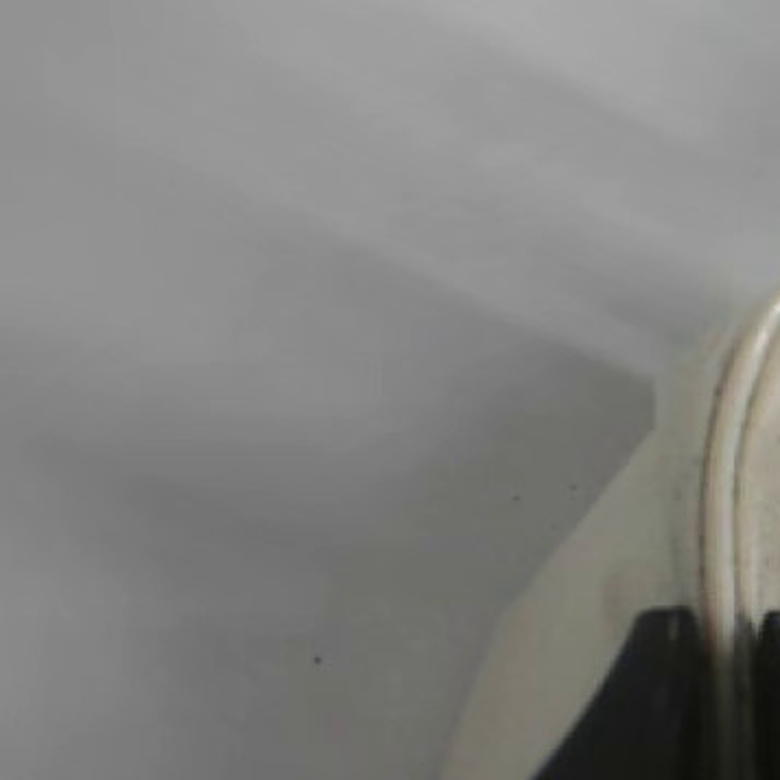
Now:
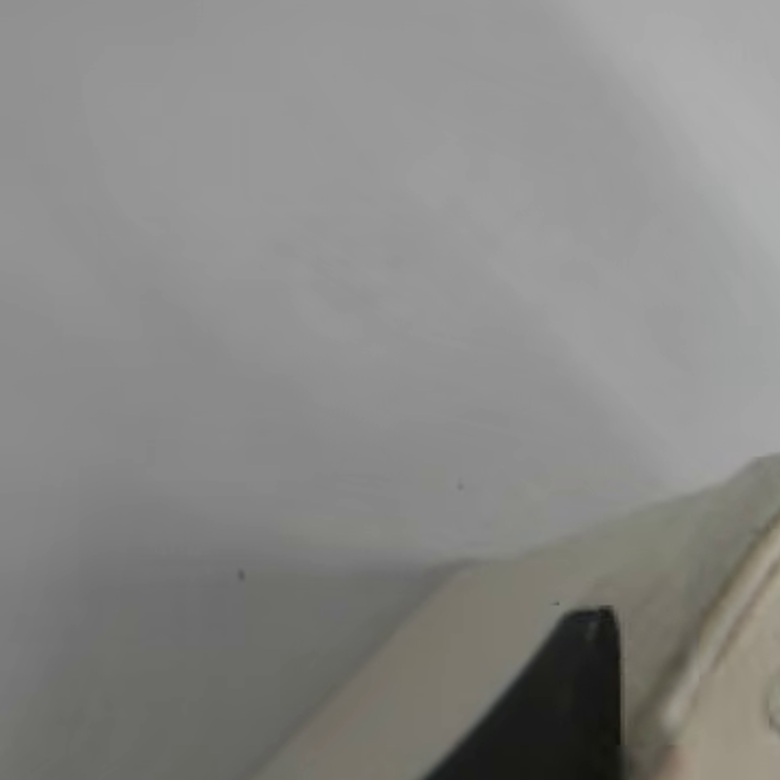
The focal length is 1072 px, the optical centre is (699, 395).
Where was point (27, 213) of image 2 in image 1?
out of view
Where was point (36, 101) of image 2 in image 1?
out of view
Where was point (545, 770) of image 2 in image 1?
on the gripper
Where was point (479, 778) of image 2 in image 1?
on the gripper
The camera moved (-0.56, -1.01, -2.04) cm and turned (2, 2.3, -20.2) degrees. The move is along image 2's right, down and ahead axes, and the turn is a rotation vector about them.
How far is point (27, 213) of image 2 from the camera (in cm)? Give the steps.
Match in image 1: out of view, so can't triangulate
Depth ≈ 23.6 cm
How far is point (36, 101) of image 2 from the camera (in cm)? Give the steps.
Match in image 1: out of view, so can't triangulate
Depth ≈ 24.4 cm
